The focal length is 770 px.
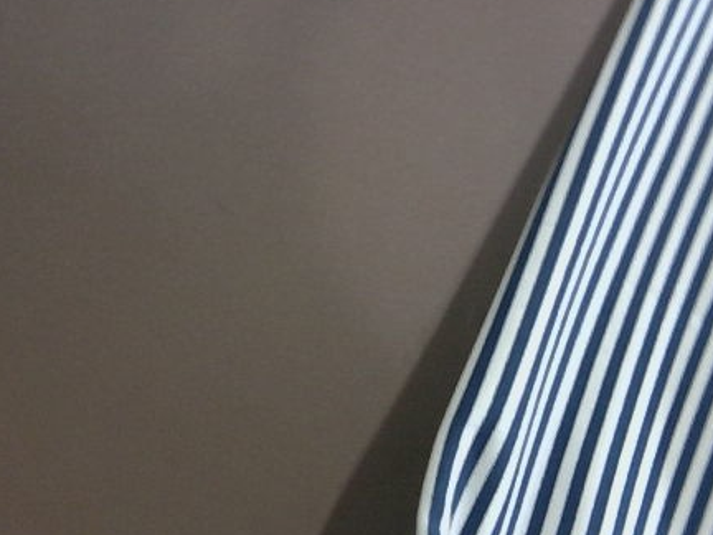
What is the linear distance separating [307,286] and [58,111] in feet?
0.27

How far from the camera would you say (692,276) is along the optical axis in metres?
0.20

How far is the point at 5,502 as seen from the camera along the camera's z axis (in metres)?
0.19

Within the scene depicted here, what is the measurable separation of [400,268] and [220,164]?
55 mm

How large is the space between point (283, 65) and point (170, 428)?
0.325ft

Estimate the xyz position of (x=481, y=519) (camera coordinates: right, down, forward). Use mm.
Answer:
(30, 61, 185)

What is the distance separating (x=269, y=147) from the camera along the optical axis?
203 millimetres

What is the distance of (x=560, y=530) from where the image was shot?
189 mm

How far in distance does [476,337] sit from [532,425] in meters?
0.03

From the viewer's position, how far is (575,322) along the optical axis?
0.20 metres

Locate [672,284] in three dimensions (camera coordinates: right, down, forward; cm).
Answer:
(8.4, 0.5, 20.1)

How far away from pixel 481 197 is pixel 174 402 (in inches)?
3.71

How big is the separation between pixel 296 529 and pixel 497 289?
0.08 m

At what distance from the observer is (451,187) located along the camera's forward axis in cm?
20.0

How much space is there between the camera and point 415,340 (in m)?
0.20

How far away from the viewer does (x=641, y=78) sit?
20.4 cm

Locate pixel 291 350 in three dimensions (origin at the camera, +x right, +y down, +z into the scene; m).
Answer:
(-0.017, 0.021, 0.196)

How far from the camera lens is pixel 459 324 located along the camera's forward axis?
0.20 m
